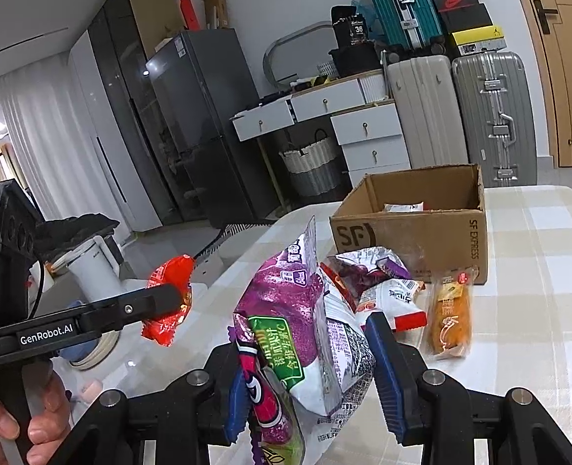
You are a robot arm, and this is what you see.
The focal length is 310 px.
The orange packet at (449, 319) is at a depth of 0.279 m.
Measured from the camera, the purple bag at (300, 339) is 0.096 m away.
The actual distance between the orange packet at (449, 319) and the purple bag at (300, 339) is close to 0.254 m.
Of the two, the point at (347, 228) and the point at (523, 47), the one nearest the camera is the point at (347, 228).
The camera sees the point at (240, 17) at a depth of 2.183 m.
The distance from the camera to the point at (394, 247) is 0.389 m.
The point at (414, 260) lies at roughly 0.381 m from the camera.
